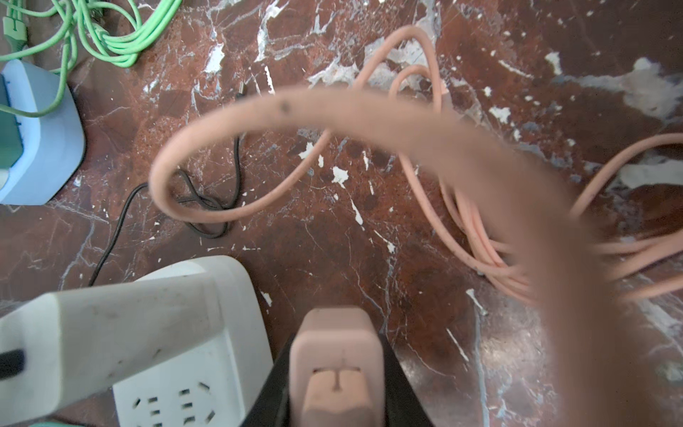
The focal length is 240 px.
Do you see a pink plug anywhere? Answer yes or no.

Yes.

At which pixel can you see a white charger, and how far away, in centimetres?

(104, 333), 7.7 cm

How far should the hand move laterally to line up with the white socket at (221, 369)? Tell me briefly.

Laterally, the white socket at (221, 369) lies away from the gripper tips by 5.8 cm left.

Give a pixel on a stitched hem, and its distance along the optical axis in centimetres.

I can't spot any stitched hem.

